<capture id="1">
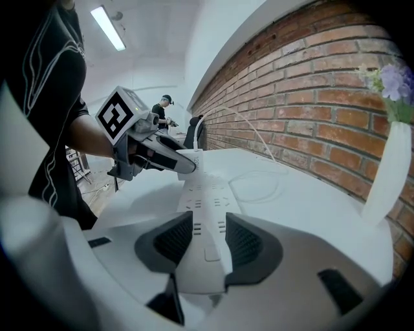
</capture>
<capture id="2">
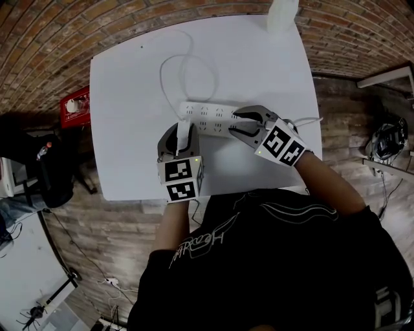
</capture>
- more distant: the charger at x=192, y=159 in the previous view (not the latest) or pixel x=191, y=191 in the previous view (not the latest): the charger at x=192, y=159 in the previous view (not the latest)
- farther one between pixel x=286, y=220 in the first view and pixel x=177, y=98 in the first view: pixel x=177, y=98 in the first view
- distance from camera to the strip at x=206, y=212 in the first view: 13 cm
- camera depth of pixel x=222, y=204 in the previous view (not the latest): 14 cm
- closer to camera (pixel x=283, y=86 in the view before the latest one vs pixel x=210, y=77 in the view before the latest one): pixel x=283, y=86 in the view before the latest one
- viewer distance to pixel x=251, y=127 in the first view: 52 cm
